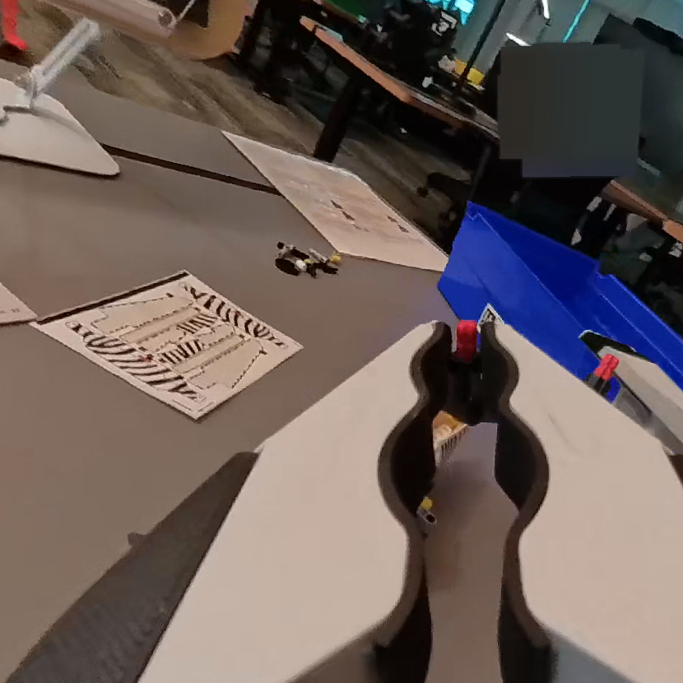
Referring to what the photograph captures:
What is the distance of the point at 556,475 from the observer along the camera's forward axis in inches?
3.38

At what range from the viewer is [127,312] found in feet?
1.50

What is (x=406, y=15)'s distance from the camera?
105.40 inches

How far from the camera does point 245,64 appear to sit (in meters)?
5.11

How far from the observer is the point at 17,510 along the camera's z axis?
0.30 m

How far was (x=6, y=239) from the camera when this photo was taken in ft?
1.55

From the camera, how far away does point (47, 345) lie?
39.7 centimetres
